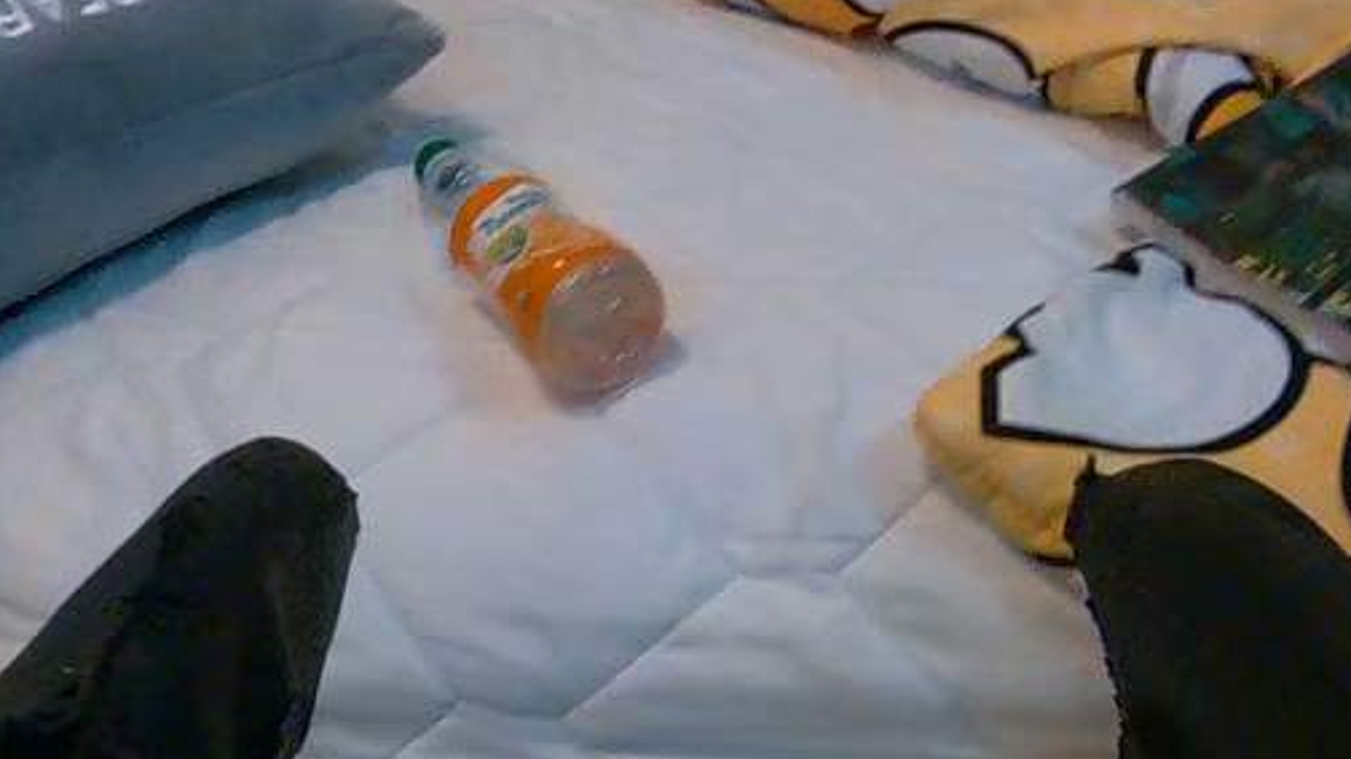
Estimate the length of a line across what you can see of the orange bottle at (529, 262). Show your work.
True size ≈ 4.3 cm
Opposite edges: (487, 296), (579, 222)
Size in the image = sqrt((579 - 487)^2 + (296 - 222)^2) = 118 px
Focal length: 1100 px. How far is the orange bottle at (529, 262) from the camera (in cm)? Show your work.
Depth = focal length * true size / size in the image = 1100 * 4.3 / 118 = 40.1 cm
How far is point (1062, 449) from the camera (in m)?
0.322
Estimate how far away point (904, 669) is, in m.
0.336
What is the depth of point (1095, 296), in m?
0.366
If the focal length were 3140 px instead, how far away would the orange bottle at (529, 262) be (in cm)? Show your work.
Depth = focal length * true size / size in the image = 3140 * 4.3 / 118 = 114.4 cm
